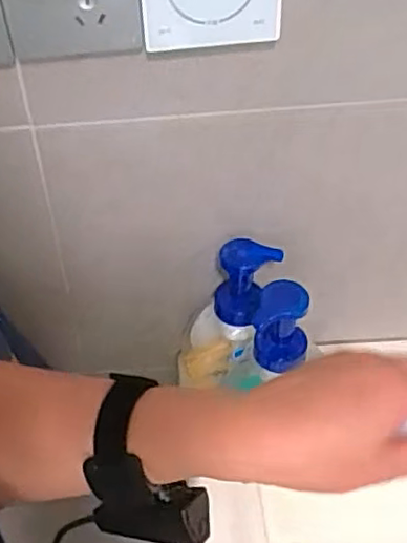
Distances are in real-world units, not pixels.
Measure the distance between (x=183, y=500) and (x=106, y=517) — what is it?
55 millimetres

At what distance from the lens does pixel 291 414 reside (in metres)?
0.36

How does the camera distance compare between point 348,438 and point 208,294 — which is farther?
point 208,294

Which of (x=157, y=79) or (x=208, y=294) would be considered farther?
(x=208, y=294)

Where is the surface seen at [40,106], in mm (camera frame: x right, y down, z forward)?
(-120, -120, 467)

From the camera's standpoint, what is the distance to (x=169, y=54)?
440 mm

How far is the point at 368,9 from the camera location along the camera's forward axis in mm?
454

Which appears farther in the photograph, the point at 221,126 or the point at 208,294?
the point at 208,294

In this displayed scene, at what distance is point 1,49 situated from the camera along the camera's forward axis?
1.405 ft

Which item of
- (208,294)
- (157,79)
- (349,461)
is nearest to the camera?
(349,461)

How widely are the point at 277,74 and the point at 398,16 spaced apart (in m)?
0.09

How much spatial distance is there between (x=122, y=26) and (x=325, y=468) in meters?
0.29

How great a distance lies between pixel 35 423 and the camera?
1.268 ft

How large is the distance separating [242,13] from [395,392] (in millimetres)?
246

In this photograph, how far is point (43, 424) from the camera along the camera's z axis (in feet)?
1.26

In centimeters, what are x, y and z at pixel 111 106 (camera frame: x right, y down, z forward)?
(-6.8, -12.0, 47.1)

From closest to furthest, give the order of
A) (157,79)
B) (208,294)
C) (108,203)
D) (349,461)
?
(349,461) < (157,79) < (108,203) < (208,294)

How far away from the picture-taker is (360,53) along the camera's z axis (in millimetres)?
472

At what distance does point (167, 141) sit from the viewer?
0.50 metres

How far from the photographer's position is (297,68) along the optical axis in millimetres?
469

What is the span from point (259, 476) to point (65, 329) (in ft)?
1.07

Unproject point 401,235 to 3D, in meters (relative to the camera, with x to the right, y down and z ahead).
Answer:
(0.169, -0.031, 0.594)

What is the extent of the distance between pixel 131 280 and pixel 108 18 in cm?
24.8
